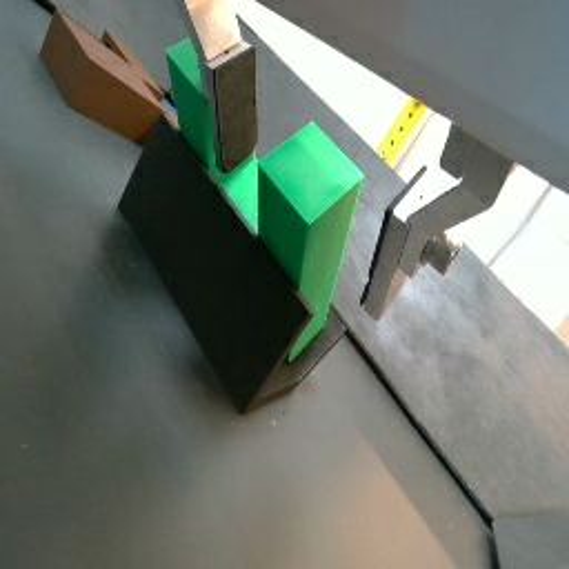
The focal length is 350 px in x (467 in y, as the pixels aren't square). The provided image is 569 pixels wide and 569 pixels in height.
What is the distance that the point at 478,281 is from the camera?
0.416 m

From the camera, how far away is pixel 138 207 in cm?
19.4

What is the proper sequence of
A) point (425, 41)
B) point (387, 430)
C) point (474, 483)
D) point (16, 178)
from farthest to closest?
point (474, 483)
point (387, 430)
point (16, 178)
point (425, 41)

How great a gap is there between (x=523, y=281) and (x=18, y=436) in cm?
195.8

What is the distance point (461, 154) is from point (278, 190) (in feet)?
0.208

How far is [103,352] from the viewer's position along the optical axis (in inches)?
4.90

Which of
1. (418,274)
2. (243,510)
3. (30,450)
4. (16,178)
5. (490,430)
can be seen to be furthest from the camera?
(418,274)

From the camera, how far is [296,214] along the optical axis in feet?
0.422

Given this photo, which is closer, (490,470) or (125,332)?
(125,332)

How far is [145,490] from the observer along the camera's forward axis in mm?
102

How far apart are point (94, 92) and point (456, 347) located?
382 mm

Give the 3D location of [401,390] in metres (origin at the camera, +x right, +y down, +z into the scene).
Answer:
(0.124, 0.078, 0.349)

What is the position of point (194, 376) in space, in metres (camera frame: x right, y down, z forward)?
(-0.037, 0.030, 0.153)

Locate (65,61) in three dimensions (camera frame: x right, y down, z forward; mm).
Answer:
(-153, -122, 248)

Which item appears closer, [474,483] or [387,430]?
[387,430]

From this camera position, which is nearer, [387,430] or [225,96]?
[225,96]

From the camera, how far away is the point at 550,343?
0.385 meters

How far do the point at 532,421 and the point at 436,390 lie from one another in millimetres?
98

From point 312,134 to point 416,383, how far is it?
0.273 metres

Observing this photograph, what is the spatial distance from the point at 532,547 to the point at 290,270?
261 millimetres

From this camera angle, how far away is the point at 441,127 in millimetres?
578

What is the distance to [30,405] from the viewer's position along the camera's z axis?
94 mm

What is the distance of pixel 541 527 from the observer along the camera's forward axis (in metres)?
0.280
